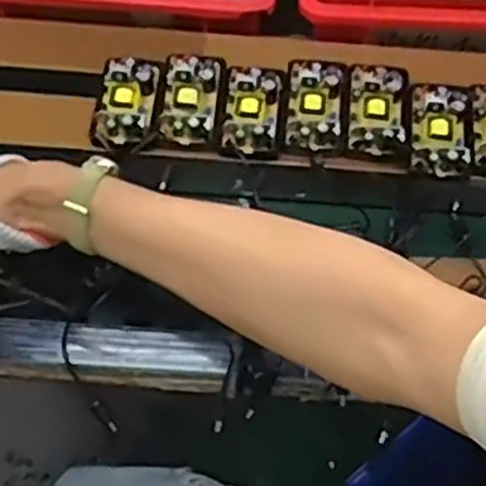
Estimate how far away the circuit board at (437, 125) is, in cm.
61.1
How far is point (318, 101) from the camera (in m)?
0.612
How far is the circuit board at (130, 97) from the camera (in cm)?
61.3
